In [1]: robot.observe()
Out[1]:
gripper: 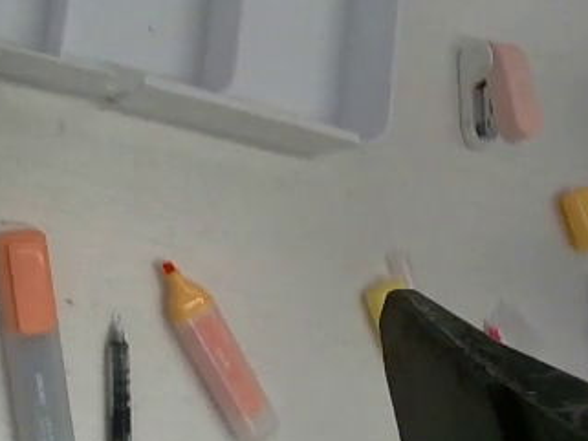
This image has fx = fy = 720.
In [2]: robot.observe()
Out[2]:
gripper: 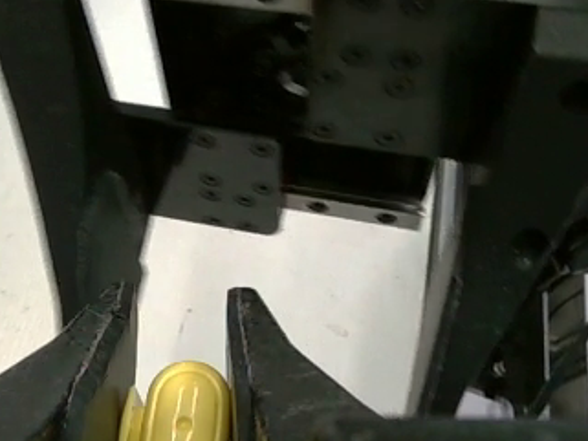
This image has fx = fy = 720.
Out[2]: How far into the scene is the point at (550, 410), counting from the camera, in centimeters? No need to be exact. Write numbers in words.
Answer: fifty-one centimetres
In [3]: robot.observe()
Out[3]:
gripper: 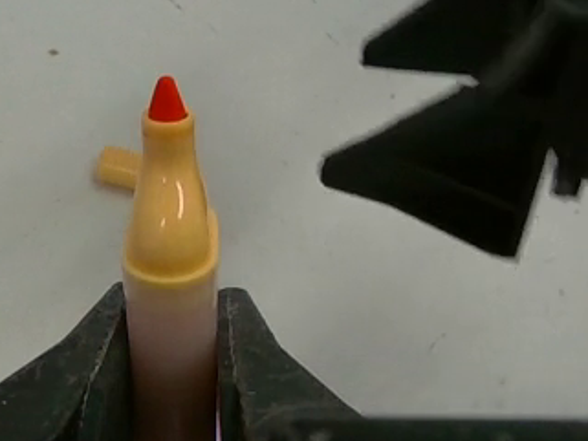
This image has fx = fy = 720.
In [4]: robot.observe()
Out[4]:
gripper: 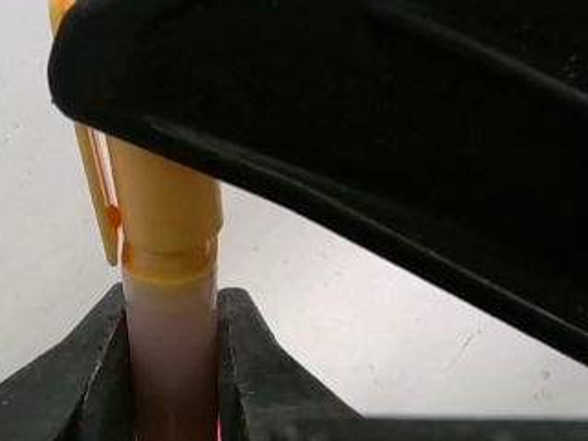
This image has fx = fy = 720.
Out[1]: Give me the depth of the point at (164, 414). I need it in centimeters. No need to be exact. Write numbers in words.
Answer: thirty-four centimetres
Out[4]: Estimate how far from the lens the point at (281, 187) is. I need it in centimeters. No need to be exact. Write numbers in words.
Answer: eight centimetres
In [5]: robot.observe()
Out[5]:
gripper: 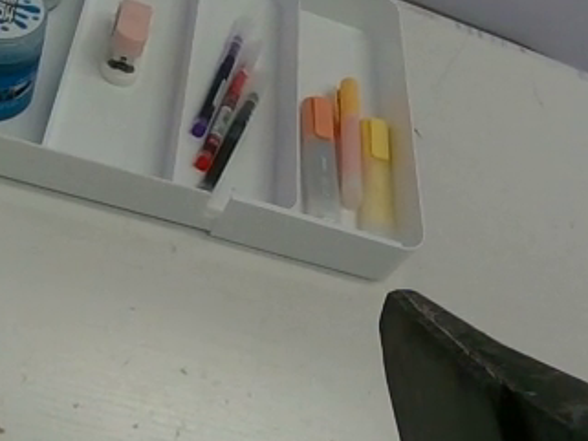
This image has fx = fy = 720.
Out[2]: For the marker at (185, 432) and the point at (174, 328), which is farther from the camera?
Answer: the point at (174, 328)
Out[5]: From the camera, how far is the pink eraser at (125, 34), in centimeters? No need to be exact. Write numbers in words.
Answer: forty-seven centimetres
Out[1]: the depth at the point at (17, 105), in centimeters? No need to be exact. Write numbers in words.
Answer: thirty-one centimetres
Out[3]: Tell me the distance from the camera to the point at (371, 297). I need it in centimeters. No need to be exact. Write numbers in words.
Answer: forty-nine centimetres
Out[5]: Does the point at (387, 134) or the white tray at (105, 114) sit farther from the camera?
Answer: the point at (387, 134)
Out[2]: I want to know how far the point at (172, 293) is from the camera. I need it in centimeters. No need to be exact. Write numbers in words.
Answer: forty-five centimetres
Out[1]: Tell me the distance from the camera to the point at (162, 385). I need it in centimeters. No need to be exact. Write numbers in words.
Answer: thirty-four centimetres
